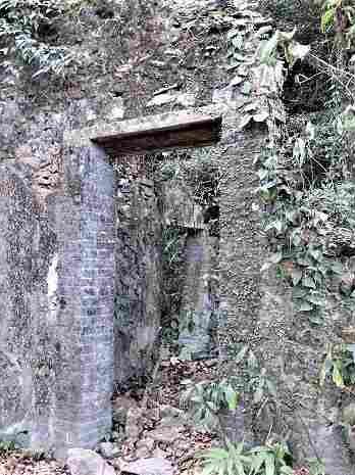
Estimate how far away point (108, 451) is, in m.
3.701
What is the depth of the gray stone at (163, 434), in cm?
393.8
